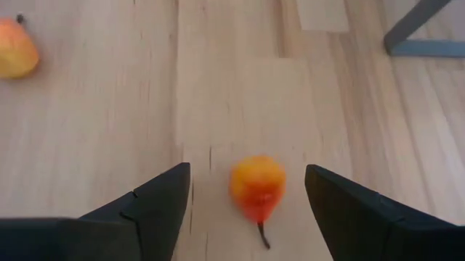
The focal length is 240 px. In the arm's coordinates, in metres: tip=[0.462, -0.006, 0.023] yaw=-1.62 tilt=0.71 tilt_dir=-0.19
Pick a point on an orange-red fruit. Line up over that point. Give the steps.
Orange-red fruit: pixel (257, 185)
Where the gripper would land: (249, 174)
Offset right in the picture ≈ 0.004 m
Offset up in the picture ≈ -0.006 m
Picture right, in the arm's axes = (cos(yaw), sin(yaw)) = (cos(-1.62), sin(-1.62)) = (-0.049, -0.999)
Picture up, in the arm's axes = (-sin(yaw), cos(yaw)) = (0.999, -0.049)
Move = offset right × picture right + offset up × picture up = 0.004 × (-0.049, -0.999) + (-0.006) × (0.999, -0.049) = (-0.006, -0.004) m
Goal = tip + move = (0.462, -0.006) + (-0.006, -0.004) = (0.456, -0.010) m
Length of the move = √((-0.006)² + (-0.004)²) = 0.007 m
Lined up already (within 0.02 m)? 0.007 < 0.02, so yes
